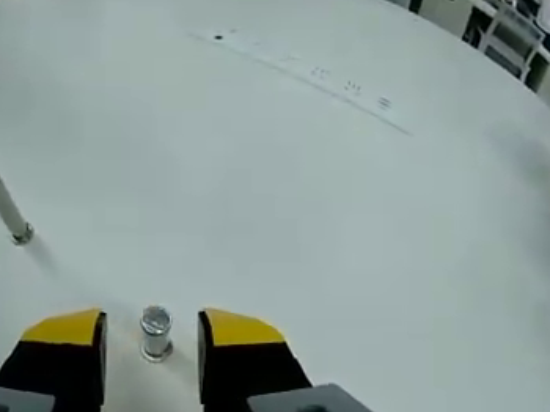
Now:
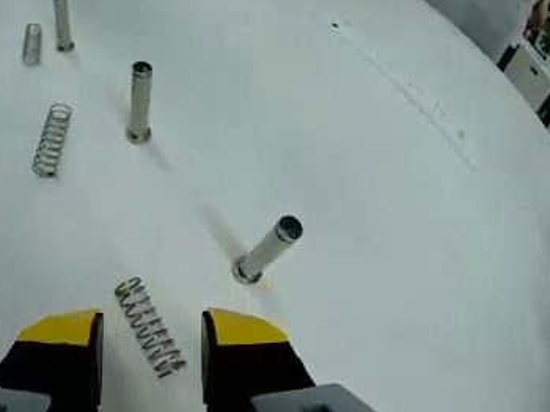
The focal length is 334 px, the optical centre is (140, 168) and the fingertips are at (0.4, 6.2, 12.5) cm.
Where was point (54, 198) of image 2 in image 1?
out of view
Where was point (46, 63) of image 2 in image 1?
out of view
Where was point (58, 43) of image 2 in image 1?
out of view
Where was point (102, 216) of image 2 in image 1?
[3, 326]
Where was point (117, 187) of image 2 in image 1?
[11, 295]
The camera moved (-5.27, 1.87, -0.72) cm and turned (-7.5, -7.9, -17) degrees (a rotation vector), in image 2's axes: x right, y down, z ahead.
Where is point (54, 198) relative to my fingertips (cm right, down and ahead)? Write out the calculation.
In image 1: out of view, so can't triangulate
Depth by eye ≈ 19.4 cm
Right of the camera ≈ -5.2 cm
Down from the camera ≈ 1.8 cm
From the fingertips = (right, down, depth) - fingertips = (-5.2, 1.8, 19.4) - (0.4, 6.2, 12.5) = (-5.6, -4.4, 6.9) cm
Between the fingers? no
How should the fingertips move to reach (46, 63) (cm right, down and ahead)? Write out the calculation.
In image 1: out of view, so can't triangulate
Depth by eye ≈ 26.9 cm
Right of the camera ≈ -8.1 cm
Down from the camera ≈ -9.0 cm
From the fingertips = (right, down, depth) - fingertips = (-8.1, -9.0, 26.9) - (0.4, 6.2, 12.5) = (-8.5, -15.2, 14.4) cm
Between the fingers? no
